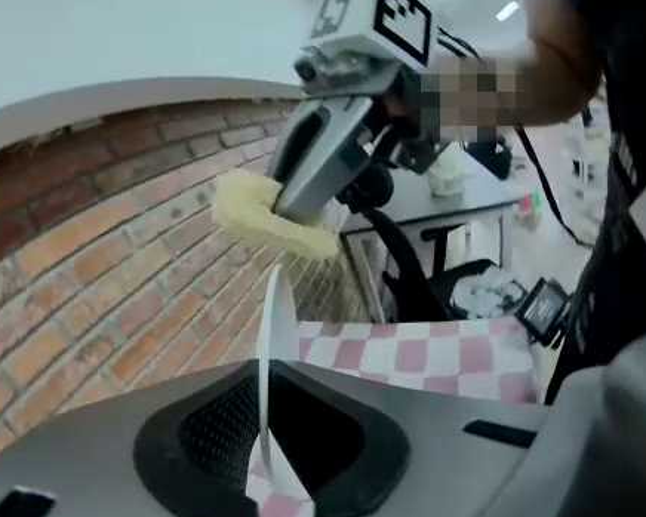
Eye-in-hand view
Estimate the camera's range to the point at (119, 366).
Relative to the camera, the point at (119, 366) sits at a depth of 26.0 cm.
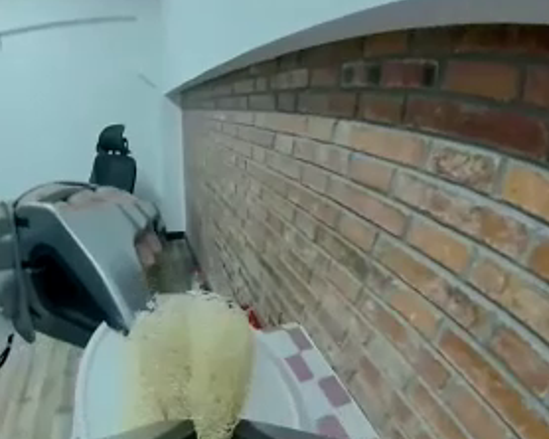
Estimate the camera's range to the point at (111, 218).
Relative to the camera, the point at (111, 218) sits at a depth of 15.0 cm.
